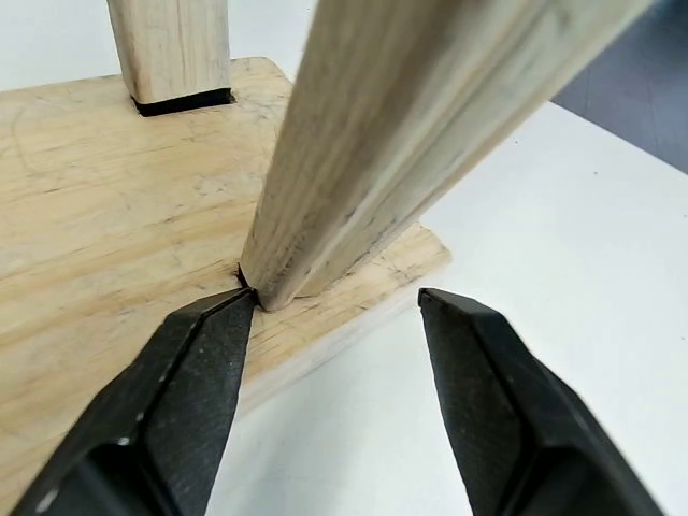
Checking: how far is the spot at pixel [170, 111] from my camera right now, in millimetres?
Approximately 152 mm.
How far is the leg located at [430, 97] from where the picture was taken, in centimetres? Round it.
That's 4 cm.
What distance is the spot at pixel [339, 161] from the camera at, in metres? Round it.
Approximately 0.06 m.
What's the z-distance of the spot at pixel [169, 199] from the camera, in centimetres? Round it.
12 cm.
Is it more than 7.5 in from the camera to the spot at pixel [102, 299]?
Nope
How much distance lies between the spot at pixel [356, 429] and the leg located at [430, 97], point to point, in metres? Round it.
Around 0.09 m, point to point.
